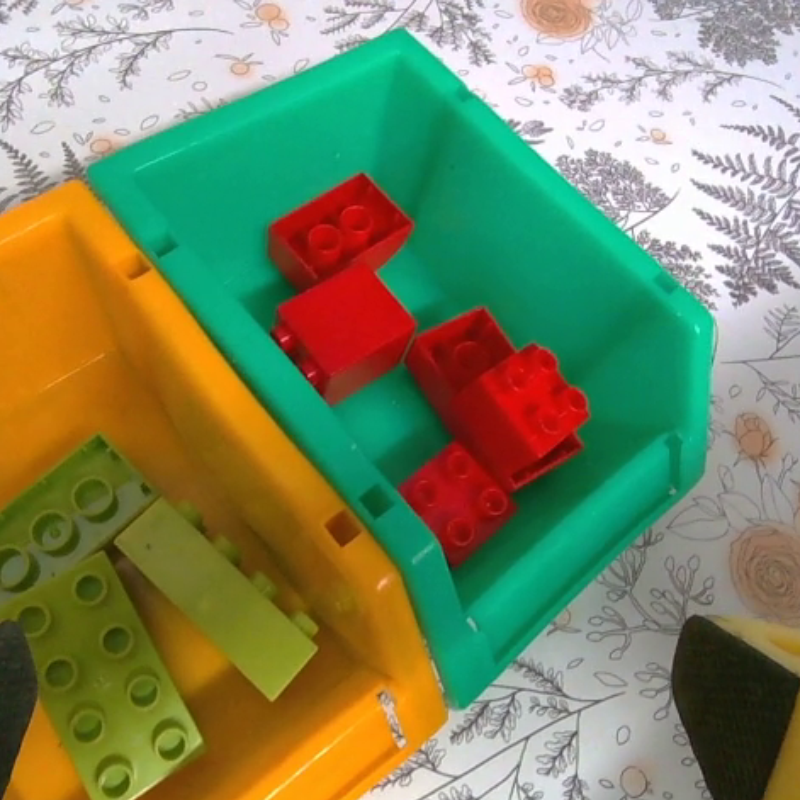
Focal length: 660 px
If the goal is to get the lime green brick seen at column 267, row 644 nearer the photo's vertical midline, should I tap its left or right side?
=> Left.
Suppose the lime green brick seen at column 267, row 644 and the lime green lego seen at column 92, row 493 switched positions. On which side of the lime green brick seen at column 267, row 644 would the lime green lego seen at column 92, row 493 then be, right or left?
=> Right.
